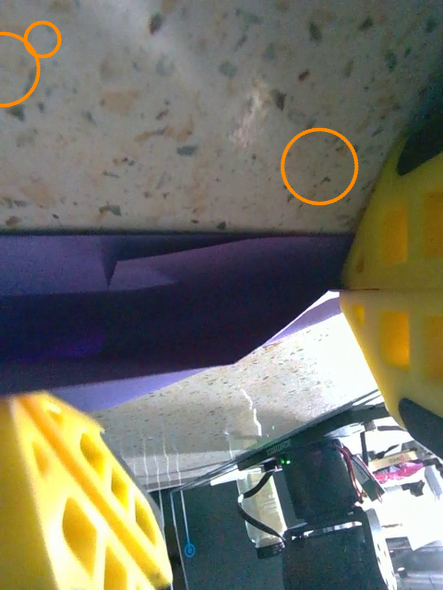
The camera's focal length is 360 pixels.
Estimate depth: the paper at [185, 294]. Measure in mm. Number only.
84
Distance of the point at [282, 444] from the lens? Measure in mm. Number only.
361
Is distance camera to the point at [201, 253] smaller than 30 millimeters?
No.
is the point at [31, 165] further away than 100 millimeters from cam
No.
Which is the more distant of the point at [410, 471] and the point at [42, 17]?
point at [410, 471]
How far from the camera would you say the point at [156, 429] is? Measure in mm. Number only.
204
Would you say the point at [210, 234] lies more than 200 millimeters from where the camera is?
No.
